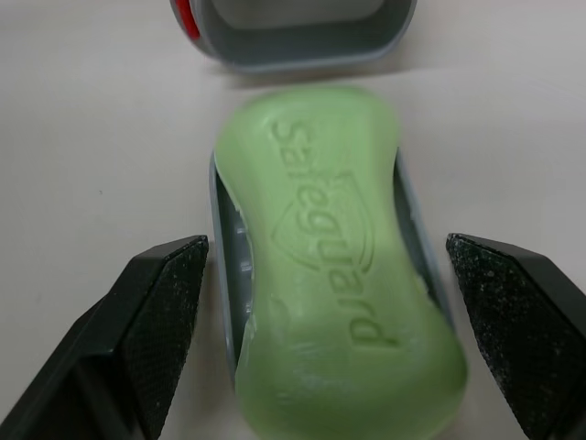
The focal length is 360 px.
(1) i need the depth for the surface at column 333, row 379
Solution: Approximately 0.065 m
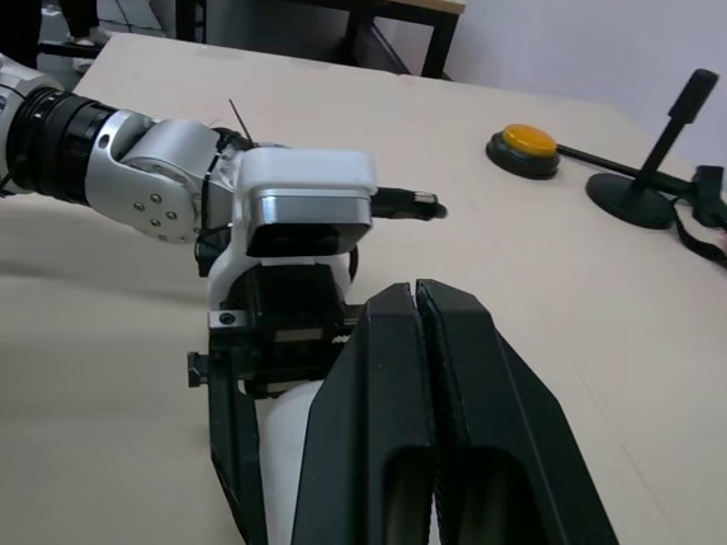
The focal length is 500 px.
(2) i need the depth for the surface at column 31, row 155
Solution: Approximately 0.257 m
